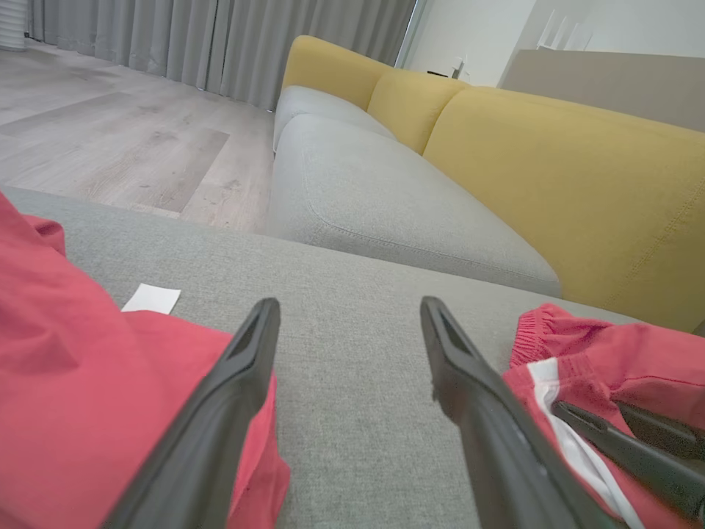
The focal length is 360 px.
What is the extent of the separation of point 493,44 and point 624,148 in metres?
1.413

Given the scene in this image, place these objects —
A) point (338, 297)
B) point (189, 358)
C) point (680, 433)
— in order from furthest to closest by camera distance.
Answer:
point (338, 297) → point (680, 433) → point (189, 358)

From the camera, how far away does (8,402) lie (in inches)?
4.22

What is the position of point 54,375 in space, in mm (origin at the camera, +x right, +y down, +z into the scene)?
(-106, 39, 122)

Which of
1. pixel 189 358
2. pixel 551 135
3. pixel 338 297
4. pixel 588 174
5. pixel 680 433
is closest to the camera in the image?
pixel 189 358

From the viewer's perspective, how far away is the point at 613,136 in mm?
771

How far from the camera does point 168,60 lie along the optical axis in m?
2.984

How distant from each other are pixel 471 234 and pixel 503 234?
0.149m

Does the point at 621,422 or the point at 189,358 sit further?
the point at 621,422

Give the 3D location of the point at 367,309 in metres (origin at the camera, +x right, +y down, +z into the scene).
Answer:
(0.012, 0.037, 0.293)

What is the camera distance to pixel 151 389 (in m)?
0.131

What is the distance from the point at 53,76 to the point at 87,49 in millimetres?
1136

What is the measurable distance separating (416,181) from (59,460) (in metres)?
0.847

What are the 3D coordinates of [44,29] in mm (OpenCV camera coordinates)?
(-2386, -1827, 2682)

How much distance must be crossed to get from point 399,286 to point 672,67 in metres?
1.182

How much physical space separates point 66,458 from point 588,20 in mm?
2206

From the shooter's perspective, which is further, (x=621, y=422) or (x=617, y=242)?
(x=617, y=242)

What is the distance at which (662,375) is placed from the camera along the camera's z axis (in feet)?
0.736

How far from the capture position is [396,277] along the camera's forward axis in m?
0.380

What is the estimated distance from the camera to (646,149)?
693mm

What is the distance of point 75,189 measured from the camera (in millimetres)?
1038

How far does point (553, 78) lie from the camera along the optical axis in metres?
1.413

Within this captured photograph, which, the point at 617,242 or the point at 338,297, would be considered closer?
the point at 338,297
